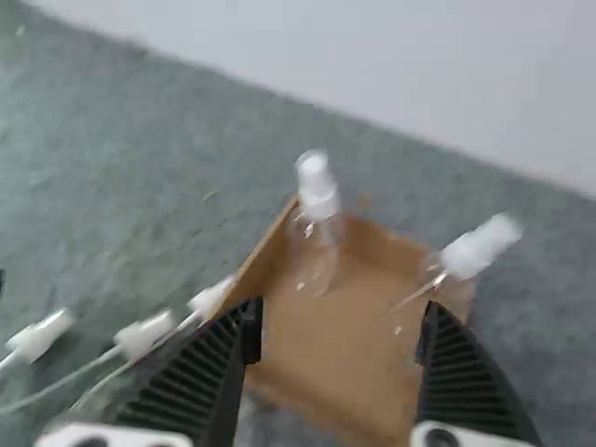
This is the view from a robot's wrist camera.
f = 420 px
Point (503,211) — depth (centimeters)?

50.5 cm or so.

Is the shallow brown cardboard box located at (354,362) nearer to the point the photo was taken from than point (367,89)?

Yes.

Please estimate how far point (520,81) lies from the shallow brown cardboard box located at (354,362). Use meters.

Around 0.357 m.

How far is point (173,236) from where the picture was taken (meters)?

Close to 0.443 m.

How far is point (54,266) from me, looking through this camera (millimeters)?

Maybe 407 mm.

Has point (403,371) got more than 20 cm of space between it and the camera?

Yes.

